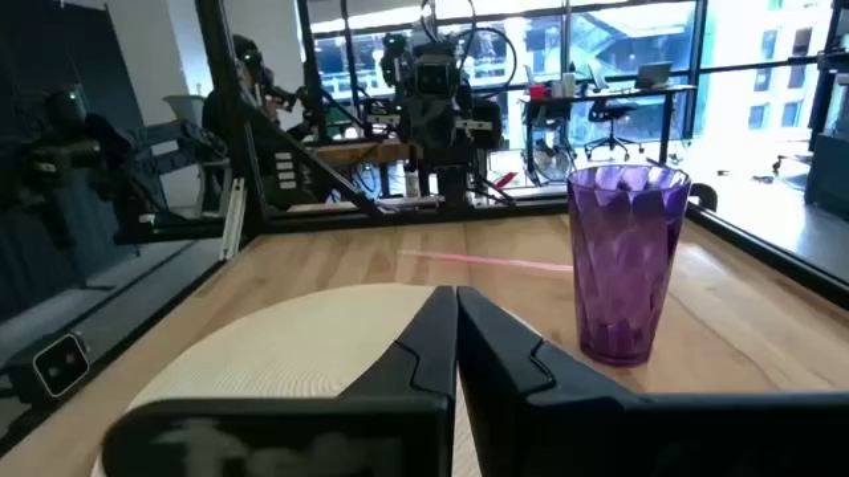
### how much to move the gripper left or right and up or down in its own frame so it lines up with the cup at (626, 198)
You'd move 13.2 cm to the right and 2.5 cm down.

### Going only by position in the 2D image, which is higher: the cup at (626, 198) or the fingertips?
The cup at (626, 198) is higher in the 2D image.

